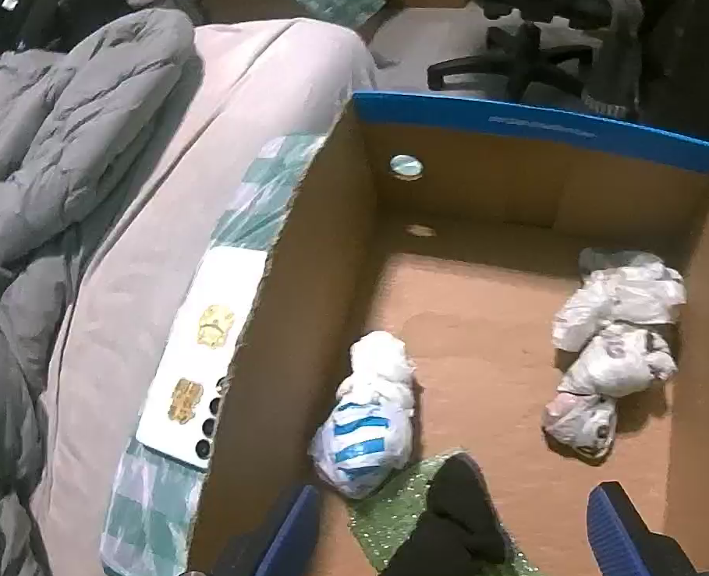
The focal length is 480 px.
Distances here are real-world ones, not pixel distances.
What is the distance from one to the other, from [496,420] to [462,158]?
0.533 feet

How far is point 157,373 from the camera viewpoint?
1.072ft

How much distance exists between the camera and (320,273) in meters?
0.269

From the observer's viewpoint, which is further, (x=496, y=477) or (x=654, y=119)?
(x=654, y=119)

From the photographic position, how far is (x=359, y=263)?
32.5cm

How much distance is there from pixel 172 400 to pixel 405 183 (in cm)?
21.9

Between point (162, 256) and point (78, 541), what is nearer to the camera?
point (78, 541)

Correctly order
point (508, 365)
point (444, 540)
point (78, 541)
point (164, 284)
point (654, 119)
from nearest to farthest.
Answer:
point (444, 540)
point (508, 365)
point (78, 541)
point (164, 284)
point (654, 119)

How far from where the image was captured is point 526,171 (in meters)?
0.278

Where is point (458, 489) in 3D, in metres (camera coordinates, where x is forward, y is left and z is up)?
(0.210, -0.048, -0.096)

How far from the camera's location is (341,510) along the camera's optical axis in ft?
0.841

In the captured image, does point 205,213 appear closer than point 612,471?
No

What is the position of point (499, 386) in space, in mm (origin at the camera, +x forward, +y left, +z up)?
(274, -87, -59)

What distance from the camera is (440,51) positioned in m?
1.605

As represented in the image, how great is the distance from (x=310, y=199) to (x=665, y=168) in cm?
20.1

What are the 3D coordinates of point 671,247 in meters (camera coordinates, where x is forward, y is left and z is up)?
(0.278, -0.215, 0.036)

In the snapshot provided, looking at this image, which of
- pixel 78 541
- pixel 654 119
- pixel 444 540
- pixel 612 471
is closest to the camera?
pixel 444 540

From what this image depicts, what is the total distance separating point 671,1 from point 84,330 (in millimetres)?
1335

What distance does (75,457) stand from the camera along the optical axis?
0.606 meters

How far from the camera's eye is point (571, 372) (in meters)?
0.241

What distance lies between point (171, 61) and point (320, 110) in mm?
330

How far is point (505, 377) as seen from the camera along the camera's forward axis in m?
0.276

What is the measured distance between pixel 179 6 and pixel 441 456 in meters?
1.898
